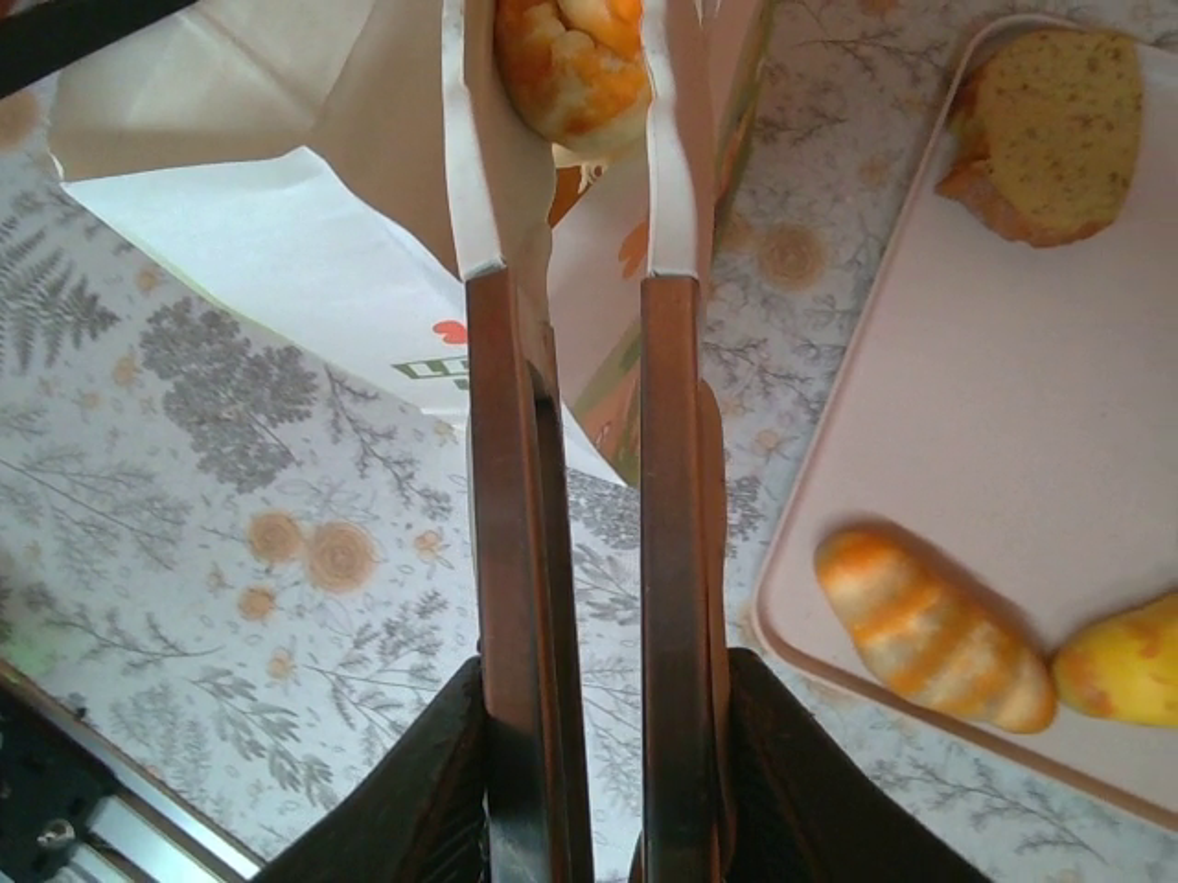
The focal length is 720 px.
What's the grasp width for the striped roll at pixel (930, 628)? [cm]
About 6.2 cm
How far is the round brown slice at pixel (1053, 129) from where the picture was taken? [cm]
About 36.8 cm
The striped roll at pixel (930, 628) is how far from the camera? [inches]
About 13.2 in
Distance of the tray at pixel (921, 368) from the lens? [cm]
About 38.4 cm
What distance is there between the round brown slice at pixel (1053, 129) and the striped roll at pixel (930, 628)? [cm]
About 26.5 cm
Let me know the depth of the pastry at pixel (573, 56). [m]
About 0.107 m
